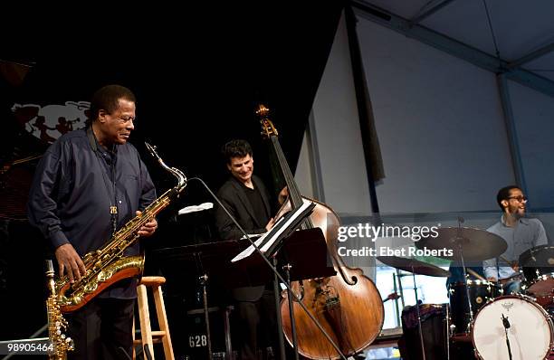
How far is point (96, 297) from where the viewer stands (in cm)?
285

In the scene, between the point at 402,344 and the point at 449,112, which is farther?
the point at 449,112

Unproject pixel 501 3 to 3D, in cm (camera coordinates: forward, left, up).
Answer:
(718, -256, 201)

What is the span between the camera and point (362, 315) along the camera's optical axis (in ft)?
12.6

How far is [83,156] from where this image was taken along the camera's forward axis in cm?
297

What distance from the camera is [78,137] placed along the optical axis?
9.93 feet

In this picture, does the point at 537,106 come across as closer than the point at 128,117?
No

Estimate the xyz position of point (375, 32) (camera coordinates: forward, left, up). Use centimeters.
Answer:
(779, -121, 182)

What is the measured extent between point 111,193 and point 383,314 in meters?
1.82

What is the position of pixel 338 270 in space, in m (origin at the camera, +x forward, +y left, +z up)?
(3.93, -0.38, -0.56)

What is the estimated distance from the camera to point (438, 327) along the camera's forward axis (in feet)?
15.4

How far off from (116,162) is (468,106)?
19.8ft

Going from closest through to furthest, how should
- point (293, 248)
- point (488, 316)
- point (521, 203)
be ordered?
point (293, 248), point (488, 316), point (521, 203)

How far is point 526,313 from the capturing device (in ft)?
13.9

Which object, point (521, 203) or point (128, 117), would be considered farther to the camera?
point (521, 203)

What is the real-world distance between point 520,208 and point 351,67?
105 inches

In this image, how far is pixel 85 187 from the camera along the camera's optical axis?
2.94 metres

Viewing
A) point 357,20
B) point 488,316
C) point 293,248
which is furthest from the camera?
point 357,20

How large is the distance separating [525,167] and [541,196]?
435mm

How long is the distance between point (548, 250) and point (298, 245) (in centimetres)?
259

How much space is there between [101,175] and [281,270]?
0.96m

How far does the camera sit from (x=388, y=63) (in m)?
7.81

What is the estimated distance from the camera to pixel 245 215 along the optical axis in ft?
14.4
